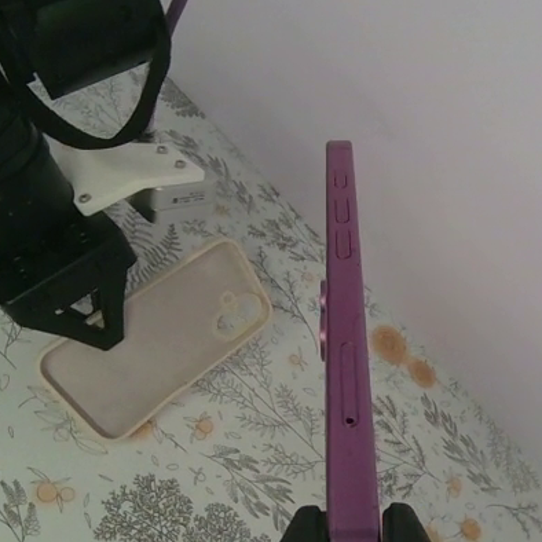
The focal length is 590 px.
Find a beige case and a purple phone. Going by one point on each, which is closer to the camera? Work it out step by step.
Beige case: at (200, 310), depth ~ 43.1 cm
Purple phone: at (354, 500), depth ~ 8.6 cm
Depths: 8.6 < 43.1
Answer: purple phone
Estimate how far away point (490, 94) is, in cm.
41.2
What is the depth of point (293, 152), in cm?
53.4
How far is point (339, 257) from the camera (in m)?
0.129
